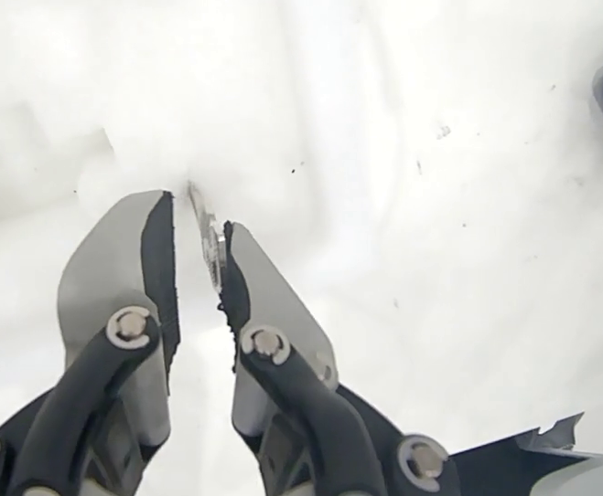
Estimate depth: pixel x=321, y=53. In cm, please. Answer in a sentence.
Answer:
The depth of pixel x=321, y=53 is 15.4 cm.
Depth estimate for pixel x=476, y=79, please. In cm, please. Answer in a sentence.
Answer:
In camera coordinates, pixel x=476, y=79 has a depth of 17.9 cm.
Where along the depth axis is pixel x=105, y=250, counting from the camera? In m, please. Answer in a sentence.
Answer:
Pixel x=105, y=250 appears at a camera distance of 0.101 m.
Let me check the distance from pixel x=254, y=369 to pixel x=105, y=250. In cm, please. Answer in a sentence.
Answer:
The actual distance between pixel x=254, y=369 and pixel x=105, y=250 is close to 4.8 cm.
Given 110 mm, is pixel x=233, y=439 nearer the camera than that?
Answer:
no
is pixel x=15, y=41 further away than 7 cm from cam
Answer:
yes
